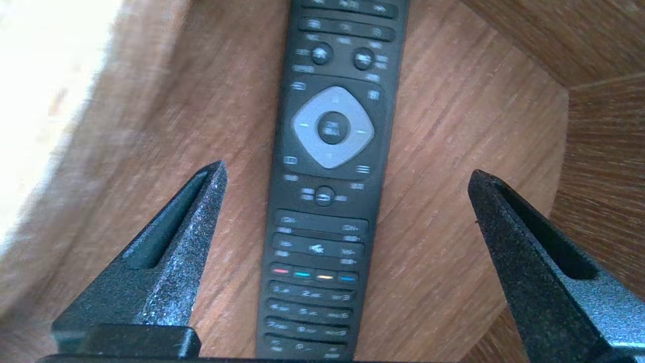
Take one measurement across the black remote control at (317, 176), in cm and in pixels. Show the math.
Real size ≈ 4.8 cm
Edges: (271, 171), (381, 184)
Size in pixels = √((381 − 271)² + (184 − 171)²) = 111 px
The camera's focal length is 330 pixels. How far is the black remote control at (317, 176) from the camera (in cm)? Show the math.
Depth = focal length × real size ÷ size in pixels = 330 × 4.8 ÷ 111 = 14.3 cm
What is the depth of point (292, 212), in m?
0.144
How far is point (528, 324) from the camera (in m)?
0.085
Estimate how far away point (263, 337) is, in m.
0.155
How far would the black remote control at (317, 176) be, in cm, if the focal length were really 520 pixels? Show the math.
Depth = focal length × real size ÷ size in pixels = 520 × 4.8 ÷ 111 = 22.5 cm
